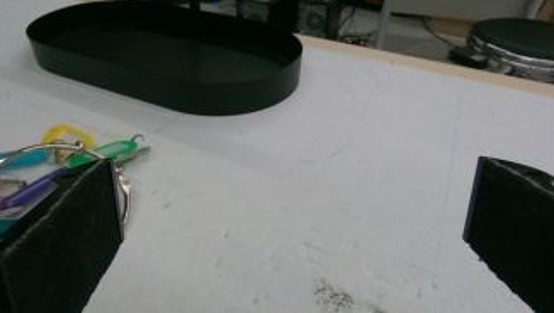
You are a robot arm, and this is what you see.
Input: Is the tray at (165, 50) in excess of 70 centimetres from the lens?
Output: No
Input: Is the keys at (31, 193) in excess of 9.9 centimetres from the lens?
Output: Yes
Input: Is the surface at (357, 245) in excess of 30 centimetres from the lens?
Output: No
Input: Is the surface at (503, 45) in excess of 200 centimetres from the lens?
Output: No
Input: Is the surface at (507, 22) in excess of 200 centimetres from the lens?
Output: No
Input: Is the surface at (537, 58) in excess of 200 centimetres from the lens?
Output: No
